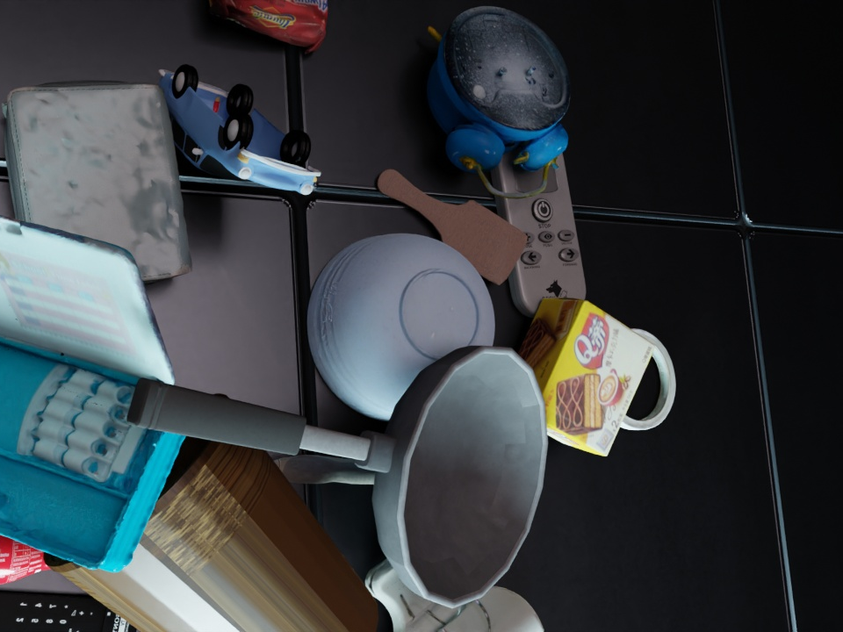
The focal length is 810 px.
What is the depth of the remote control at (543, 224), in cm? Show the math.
Edge pixels: (506, 153), (534, 314)
Physical span across the line of sight ≈ 14.3 cm
Span in pixels = √((534 - 506)² + (314 - 153)²) = 163 px
Distance from the camera = focal length × physical span / span in pixels = 810 × 14.3 / 163 = 71.1 cm
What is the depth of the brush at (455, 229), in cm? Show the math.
Edge pixels: (380, 174), (517, 263)
Physical span across the line of sight ≈ 13.5 cm
Span in pixels = √((517 - 380)² + (263 - 174)²) = 163 px
Distance from the camera = focal length × physical span / span in pixels = 810 × 13.5 / 163 = 67.1 cm
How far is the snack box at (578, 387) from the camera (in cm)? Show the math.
Edge pixels: (606, 312), (550, 436)
Physical span across the line of sight ≈ 11.3 cm
Span in pixels = √((606 - 550)² + (436 - 312)²) = 136 px
Distance from the camera = focal length × physical span / span in pixels = 810 × 11.3 / 136 = 67.3 cm
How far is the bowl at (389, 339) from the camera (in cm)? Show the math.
Edge pixels: (318, 371), (468, 260)
Physical span across the line of sight ≈ 14.0 cm
Span in pixels = √((468 - 318)² + (371 - 260)²) = 187 px
Distance from the camera = focal length × physical span / span in pixels = 810 × 14.0 / 187 = 60.6 cm
